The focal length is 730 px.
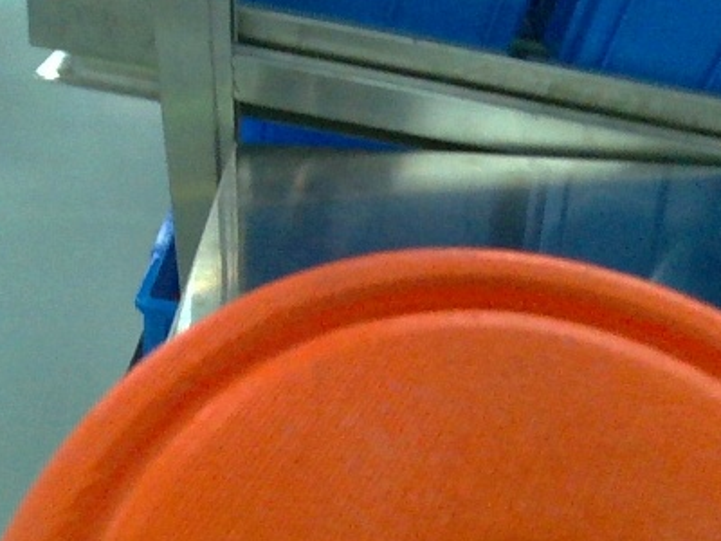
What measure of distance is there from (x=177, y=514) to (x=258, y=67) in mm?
603

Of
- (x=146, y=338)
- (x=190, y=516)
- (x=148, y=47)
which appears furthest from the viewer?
(x=146, y=338)

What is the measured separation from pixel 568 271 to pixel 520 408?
0.071 ft

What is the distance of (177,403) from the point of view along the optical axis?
0.281 feet

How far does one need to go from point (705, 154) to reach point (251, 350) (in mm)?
694

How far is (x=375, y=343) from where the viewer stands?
0.088m

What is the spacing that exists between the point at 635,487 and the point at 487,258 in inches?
1.29

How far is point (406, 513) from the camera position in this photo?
0.265 ft

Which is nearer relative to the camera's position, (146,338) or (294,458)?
(294,458)

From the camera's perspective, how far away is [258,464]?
0.267 feet

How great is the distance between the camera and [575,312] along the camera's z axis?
0.095 metres

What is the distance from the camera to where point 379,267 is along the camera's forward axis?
0.096 m

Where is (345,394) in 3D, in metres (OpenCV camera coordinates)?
(-0.002, 0.015, 0.085)

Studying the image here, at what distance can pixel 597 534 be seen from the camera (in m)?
0.081

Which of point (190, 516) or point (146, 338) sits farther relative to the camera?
point (146, 338)

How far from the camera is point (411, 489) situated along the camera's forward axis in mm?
82

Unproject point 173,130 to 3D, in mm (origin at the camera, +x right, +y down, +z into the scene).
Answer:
(-168, -125, 653)
